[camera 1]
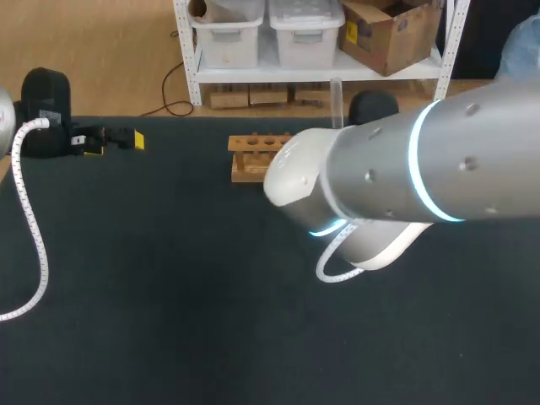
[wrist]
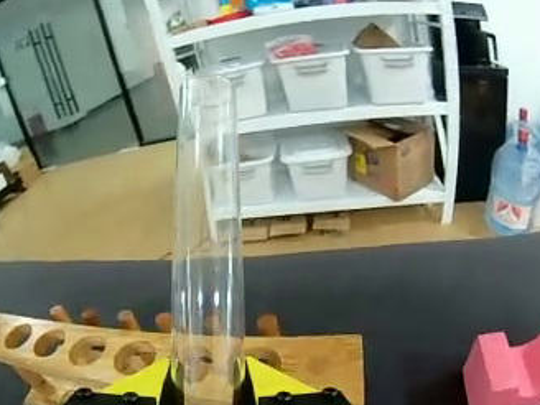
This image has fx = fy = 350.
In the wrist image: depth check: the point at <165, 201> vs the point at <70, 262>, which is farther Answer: Farther: the point at <165, 201>
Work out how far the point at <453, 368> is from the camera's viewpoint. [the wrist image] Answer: That's 0.20 m.
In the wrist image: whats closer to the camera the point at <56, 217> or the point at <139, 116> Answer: The nearer one is the point at <56, 217>.
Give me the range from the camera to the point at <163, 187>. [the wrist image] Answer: About 2.38 m from the camera.
